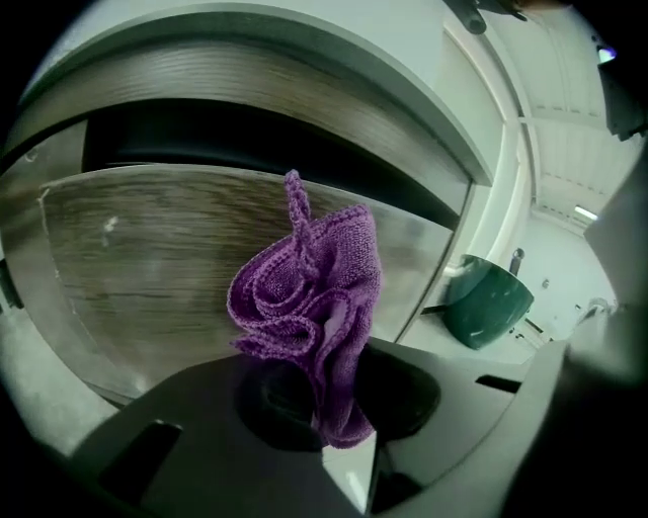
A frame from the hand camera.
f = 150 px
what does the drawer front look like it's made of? It looks like wood or a wood-grain laminate.
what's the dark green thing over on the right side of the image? a green bin or bucket-like container
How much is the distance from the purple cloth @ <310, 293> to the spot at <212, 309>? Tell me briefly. Around 7.3 centimeters, point to point.
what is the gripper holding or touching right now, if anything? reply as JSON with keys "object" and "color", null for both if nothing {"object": "cloth", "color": "purple"}
